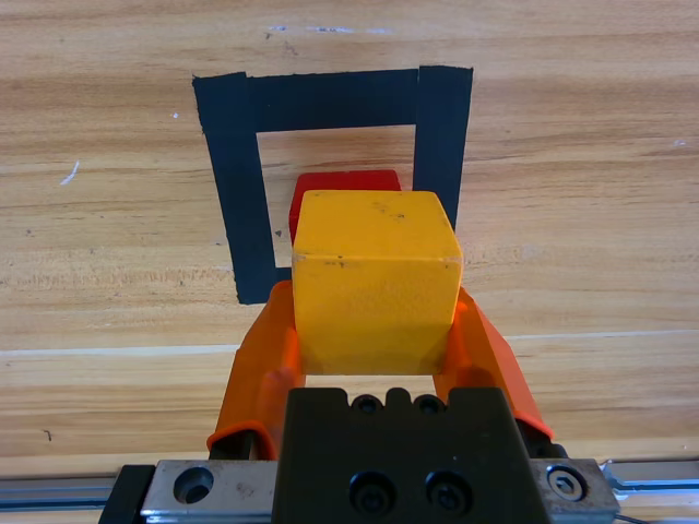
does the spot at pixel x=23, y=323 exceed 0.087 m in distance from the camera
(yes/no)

Yes.

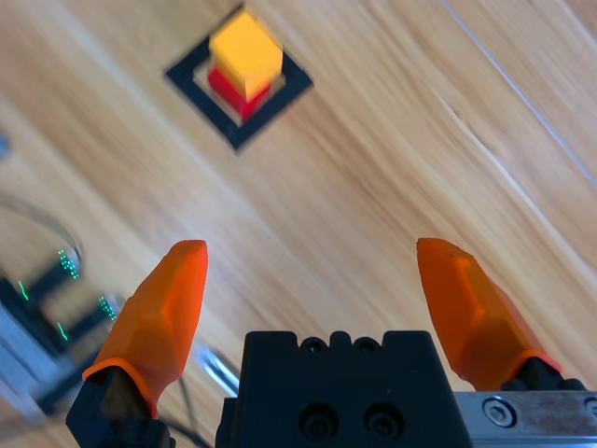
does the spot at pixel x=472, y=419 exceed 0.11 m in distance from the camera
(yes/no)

No.

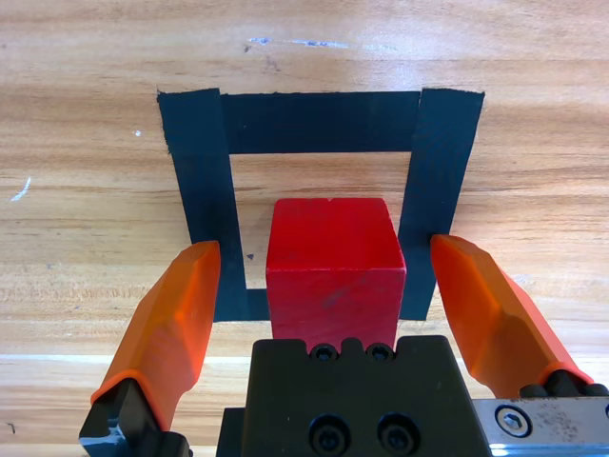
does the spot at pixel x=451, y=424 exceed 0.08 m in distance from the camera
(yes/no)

No.

